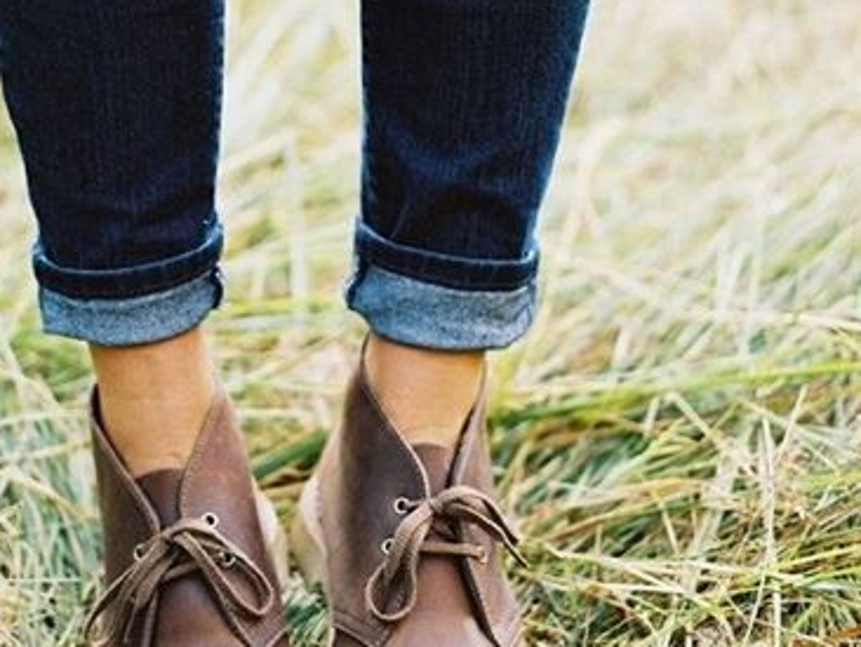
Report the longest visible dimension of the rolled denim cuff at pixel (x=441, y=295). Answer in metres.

0.09 metres

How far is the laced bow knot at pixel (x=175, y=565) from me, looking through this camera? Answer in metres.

1.24 metres

